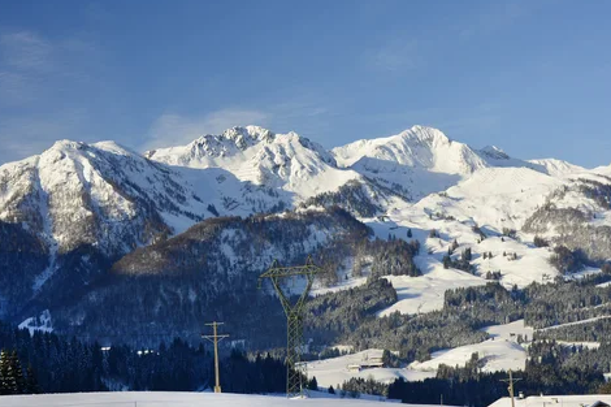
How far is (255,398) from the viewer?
56.1 m

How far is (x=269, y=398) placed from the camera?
55840 millimetres

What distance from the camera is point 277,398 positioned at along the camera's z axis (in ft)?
184

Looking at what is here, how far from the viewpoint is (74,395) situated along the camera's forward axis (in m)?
60.3

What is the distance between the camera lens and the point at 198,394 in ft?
190

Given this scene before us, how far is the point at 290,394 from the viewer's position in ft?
248

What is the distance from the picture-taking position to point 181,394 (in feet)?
194

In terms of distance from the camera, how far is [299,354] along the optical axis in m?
72.0
